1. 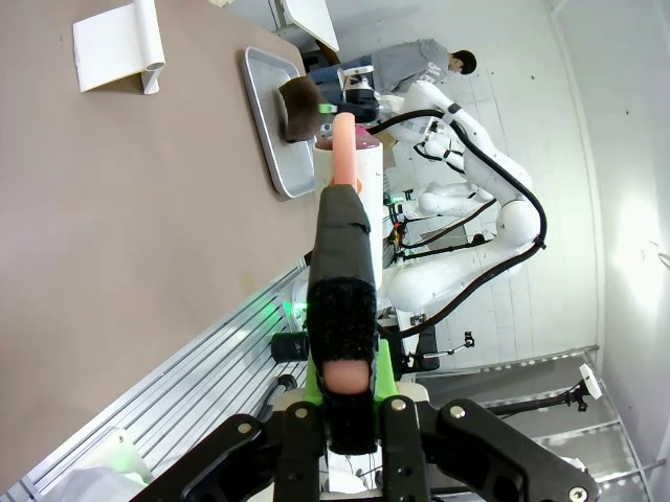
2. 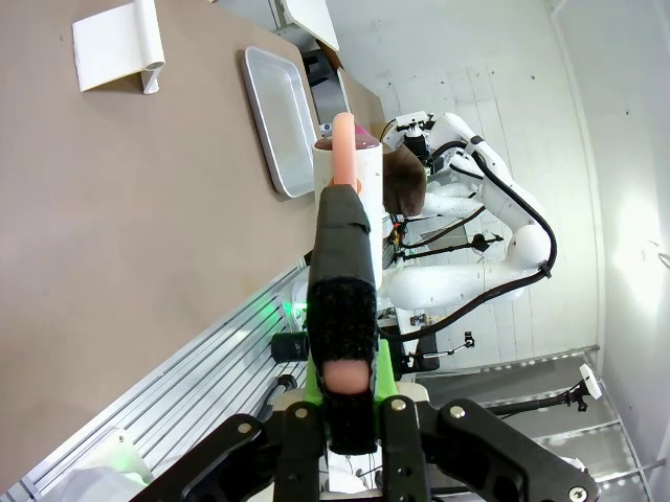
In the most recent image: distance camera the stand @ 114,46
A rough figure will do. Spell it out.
Thirty-four centimetres
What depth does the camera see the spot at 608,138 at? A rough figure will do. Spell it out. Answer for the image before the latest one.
Two hundred fifty-nine centimetres
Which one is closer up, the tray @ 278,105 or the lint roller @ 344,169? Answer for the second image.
The lint roller
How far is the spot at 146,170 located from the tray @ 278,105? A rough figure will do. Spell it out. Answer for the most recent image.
Fifty-one centimetres
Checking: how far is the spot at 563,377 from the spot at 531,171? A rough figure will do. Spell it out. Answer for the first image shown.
Two hundred thirty-six centimetres
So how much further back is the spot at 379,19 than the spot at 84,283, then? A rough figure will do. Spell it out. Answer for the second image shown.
Two hundred eighty-four centimetres
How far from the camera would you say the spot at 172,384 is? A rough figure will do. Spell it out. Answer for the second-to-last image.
Sixty centimetres
